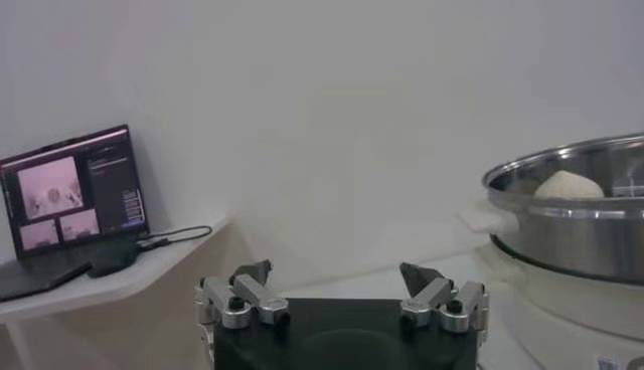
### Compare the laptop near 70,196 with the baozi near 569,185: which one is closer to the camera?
The baozi

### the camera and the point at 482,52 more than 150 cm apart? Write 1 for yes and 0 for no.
0

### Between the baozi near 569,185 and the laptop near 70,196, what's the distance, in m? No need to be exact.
0.97 m

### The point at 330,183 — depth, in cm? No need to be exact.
73 cm

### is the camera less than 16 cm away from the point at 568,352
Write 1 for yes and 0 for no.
0

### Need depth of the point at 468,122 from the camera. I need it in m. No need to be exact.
0.68 m

